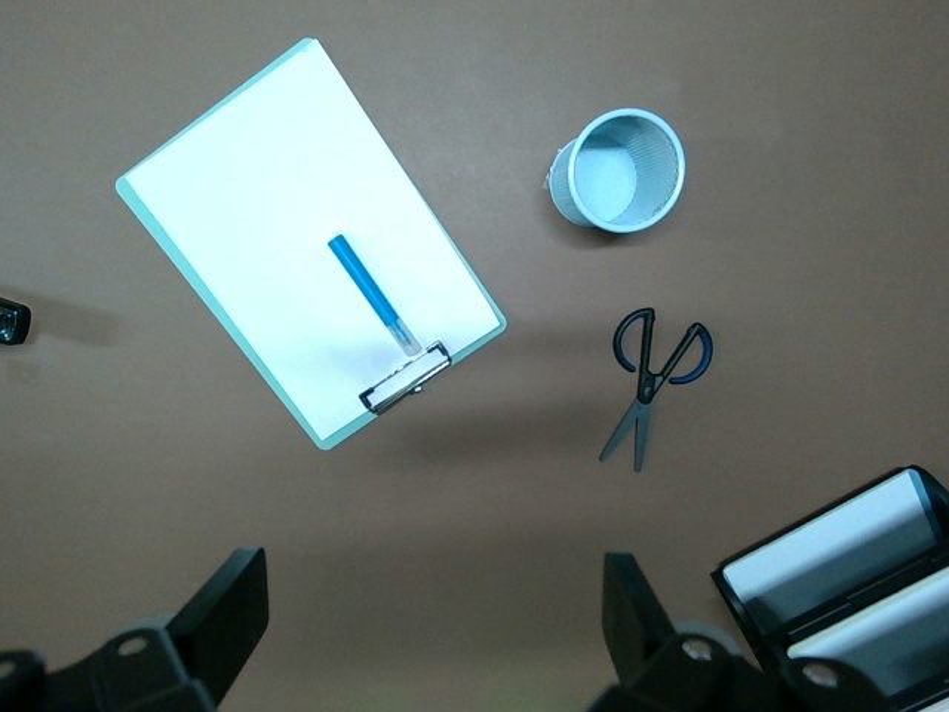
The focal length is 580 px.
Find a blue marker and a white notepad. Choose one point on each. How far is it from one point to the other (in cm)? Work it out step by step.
Blue marker: pixel (341, 248), depth ≈ 51.4 cm
White notepad: pixel (285, 166), depth ≈ 51.2 cm
Difference across the image ≈ 8.9 cm
Depth difference = 51.4 - 51.2 = 0.2 cm
Total distance = √(difference across the image² + depth difference²) = √(8.9² + 0.2²) = 8.9 cm
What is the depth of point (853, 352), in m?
0.566
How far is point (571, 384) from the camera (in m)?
0.563
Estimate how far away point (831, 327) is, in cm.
56.0
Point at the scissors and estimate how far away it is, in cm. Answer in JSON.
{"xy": [650, 381], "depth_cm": 56.1}
